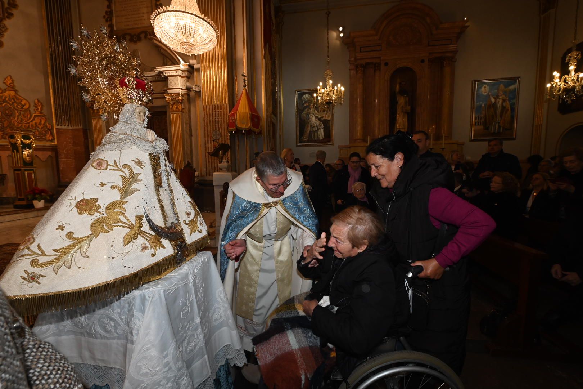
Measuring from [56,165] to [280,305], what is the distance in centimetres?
1129

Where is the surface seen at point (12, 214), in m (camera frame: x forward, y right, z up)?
(6.92, -7.00, -0.50)

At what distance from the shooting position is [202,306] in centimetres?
174

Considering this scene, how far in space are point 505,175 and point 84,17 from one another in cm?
1266

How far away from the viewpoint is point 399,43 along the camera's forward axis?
1127cm

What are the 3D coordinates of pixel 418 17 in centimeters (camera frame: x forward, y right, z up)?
(1095, 506, 703)

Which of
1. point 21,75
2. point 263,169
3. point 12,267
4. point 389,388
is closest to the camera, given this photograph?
point 12,267

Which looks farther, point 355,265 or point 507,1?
point 507,1

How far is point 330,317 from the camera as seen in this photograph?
4.74 feet

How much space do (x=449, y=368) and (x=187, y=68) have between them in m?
9.06

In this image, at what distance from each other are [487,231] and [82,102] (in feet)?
39.7

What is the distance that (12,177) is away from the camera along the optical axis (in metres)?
8.34

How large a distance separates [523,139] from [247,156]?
11097 millimetres

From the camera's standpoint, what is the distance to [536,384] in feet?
7.67

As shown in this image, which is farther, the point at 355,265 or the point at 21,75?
the point at 21,75

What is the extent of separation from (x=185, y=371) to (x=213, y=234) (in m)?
4.54

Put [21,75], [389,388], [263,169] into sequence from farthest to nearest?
[21,75], [263,169], [389,388]

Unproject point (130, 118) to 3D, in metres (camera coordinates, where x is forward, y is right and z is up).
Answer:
(1.56, -0.91, 0.43)

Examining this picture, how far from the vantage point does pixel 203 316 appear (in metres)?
1.73

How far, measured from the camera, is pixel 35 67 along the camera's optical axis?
8758mm

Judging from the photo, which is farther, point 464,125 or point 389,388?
point 464,125

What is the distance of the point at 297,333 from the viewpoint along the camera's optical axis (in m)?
1.60

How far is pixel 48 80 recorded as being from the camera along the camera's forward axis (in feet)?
29.7
